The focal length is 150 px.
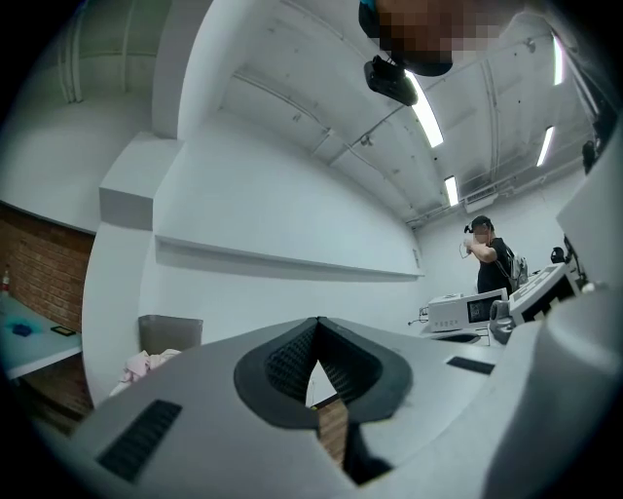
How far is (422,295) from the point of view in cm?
377.5

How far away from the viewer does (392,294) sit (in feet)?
8.062

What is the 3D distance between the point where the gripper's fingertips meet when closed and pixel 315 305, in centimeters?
136.9

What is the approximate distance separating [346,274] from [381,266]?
2.354 ft

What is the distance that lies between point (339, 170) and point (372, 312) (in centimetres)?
227.7

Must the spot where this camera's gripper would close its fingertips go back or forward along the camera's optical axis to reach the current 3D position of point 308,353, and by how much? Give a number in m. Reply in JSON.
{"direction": "back", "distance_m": 0.020}

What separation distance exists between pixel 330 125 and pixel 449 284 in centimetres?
506.7

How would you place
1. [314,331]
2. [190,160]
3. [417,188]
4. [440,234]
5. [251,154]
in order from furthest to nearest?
[440,234] → [417,188] → [251,154] → [190,160] → [314,331]

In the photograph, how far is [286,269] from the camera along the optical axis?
4.307ft

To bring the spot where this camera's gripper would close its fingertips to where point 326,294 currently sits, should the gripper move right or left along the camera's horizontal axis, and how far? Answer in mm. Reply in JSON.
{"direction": "right", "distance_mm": 122}

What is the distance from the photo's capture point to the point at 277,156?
1.474 m

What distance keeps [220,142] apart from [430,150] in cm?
317.4

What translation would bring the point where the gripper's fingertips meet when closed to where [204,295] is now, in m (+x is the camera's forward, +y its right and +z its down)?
(0.731, -0.750, 0.271)

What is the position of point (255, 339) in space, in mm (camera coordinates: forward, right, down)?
(75, -34, 54)

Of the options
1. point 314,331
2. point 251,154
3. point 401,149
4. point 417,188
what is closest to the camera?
point 314,331

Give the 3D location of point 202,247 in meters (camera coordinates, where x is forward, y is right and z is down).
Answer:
(0.864, -0.757, -0.007)

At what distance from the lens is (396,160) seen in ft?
7.281

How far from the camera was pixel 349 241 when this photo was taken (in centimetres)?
180.1

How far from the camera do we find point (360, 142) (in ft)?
5.439

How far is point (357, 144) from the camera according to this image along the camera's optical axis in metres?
1.735

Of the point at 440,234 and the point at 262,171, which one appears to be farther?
the point at 440,234

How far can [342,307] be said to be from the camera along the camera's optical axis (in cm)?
158.8

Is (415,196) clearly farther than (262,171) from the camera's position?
Yes

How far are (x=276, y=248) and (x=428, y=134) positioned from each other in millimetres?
2305

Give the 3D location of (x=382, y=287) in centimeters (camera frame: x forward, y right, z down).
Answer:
(228.1, 112.7, 66.6)

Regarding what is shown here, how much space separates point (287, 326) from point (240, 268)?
3.655 feet

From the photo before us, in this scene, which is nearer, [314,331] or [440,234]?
[314,331]
